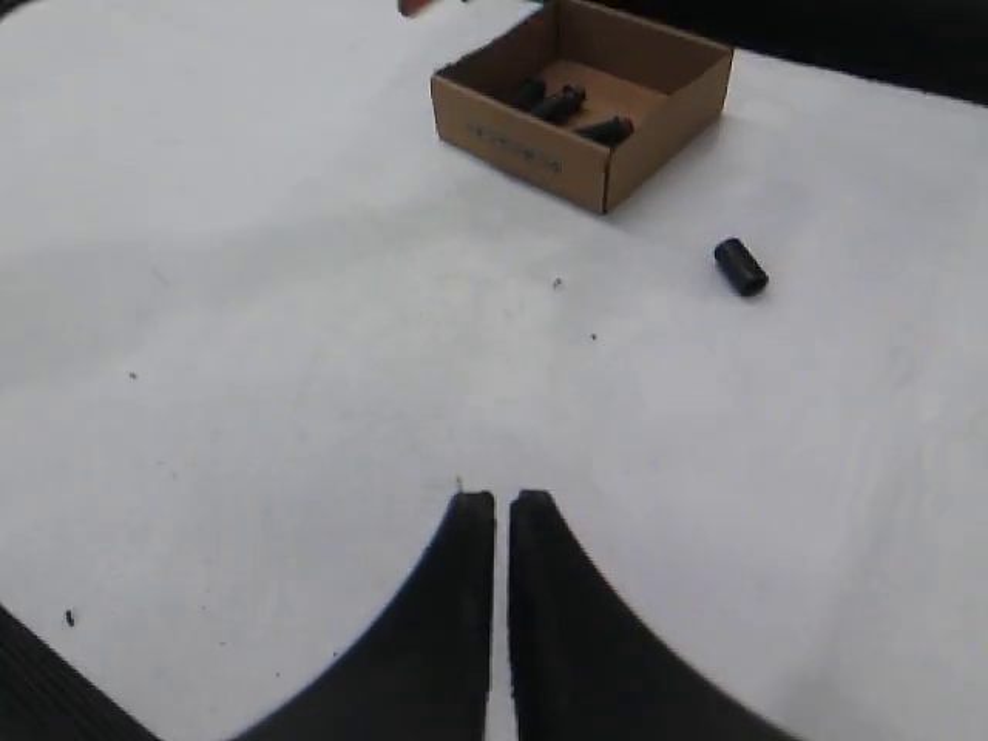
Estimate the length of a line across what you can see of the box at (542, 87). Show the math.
Actual size ≈ 17.2 cm
Endpoints: (461, 58), (692, 141)
Size in pixels = √((692 - 461)² + (141 - 58)²) = 245 px
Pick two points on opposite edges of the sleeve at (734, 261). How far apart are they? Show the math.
Actual size ≈ 3.6 cm
Endpoints: (721, 243), (757, 293)
Size in pixels = √((757 - 721)² + (293 - 243)²) = 62 px
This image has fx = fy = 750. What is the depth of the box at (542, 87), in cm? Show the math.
Distance from the camera = focal length × actual size / size in pixels = 750 × 17.2 / 245 = 52.7 cm
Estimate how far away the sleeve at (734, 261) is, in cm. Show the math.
Distance from the camera = focal length × actual size / size in pixels = 750 × 3.6 / 62 = 43.5 cm
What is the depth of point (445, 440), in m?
0.377
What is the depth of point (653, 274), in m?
0.450
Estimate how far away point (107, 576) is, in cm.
34.0
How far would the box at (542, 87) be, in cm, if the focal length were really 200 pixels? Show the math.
Distance from the camera = focal length × actual size / size in pixels = 200 × 17.2 / 245 = 14.0 cm
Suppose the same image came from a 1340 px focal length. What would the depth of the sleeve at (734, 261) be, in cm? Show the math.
Distance from the camera = focal length × actual size / size in pixels = 1340 × 3.6 / 62 = 77.8 cm
